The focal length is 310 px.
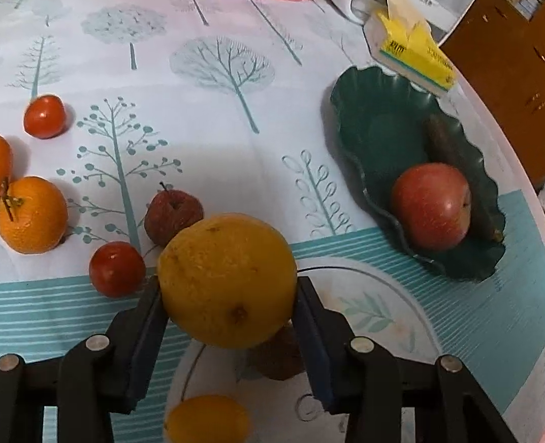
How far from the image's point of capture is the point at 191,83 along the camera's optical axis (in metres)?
0.23

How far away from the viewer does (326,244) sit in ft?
0.68

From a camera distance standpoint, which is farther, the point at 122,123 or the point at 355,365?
the point at 122,123

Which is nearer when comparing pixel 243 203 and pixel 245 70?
pixel 243 203

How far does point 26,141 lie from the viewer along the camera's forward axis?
0.15m

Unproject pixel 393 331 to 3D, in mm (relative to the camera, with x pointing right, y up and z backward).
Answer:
(87, -77, -200)

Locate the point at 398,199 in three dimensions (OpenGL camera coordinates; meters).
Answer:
(0.090, 0.014, -0.209)

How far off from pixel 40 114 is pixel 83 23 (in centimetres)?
15.3

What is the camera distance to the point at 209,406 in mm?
117

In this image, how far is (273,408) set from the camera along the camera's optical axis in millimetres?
149

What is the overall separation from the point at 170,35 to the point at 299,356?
28.6cm

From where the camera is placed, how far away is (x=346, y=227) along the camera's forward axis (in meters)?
0.22

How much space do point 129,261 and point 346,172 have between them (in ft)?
0.59

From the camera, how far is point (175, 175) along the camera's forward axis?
187 mm

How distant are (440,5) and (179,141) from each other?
509mm

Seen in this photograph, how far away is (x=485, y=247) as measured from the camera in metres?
0.26

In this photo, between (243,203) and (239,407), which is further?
(243,203)

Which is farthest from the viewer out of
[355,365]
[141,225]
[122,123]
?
[122,123]

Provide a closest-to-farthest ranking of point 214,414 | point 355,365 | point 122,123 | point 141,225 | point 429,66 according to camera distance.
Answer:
point 355,365
point 214,414
point 141,225
point 122,123
point 429,66

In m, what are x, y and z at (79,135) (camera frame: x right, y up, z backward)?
(-0.125, 0.056, -0.170)

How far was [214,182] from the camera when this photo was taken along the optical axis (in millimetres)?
196

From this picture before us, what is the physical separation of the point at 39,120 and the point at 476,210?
361 mm

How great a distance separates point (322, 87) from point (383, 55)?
0.527 ft
